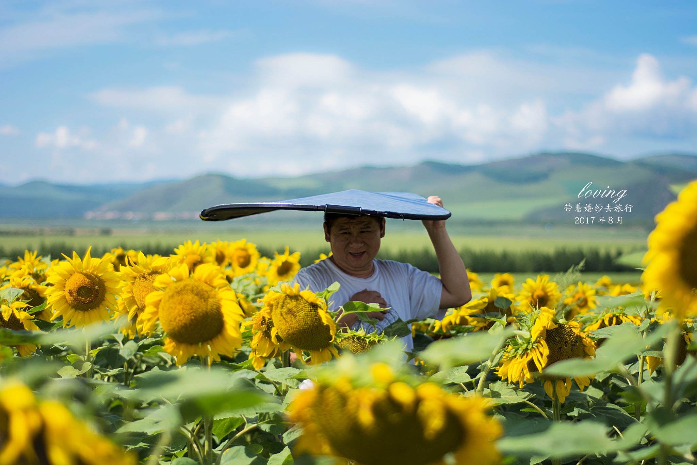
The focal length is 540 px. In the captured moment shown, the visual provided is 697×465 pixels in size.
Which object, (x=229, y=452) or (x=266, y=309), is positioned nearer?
(x=229, y=452)

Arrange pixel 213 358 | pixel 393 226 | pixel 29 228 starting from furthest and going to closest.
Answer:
pixel 29 228 > pixel 393 226 > pixel 213 358

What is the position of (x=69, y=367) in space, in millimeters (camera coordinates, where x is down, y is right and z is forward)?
(579, -1199, 2314)

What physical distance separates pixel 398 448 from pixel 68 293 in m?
2.32

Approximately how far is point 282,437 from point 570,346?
3.78 feet

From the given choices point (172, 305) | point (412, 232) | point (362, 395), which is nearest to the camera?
point (362, 395)

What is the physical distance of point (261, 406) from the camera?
4.11 feet

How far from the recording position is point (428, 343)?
3527 mm

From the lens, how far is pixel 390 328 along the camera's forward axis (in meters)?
2.10

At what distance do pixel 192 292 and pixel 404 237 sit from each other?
12.3m

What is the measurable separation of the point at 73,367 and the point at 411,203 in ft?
6.04

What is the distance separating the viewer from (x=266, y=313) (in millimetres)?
1970

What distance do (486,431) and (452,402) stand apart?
8cm

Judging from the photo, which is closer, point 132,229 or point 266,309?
point 266,309

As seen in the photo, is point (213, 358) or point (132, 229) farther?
point (132, 229)

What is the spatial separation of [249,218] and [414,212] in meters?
2.40

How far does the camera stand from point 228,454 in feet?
5.05

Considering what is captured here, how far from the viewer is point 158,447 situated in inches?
36.4

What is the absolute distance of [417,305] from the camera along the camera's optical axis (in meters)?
3.57

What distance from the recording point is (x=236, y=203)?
287 centimetres

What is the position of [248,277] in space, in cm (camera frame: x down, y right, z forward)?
(39, -87, 468)

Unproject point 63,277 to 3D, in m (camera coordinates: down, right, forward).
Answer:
(0.22, -1.40, 2.65)

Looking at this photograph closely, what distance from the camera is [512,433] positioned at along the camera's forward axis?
3.35 feet
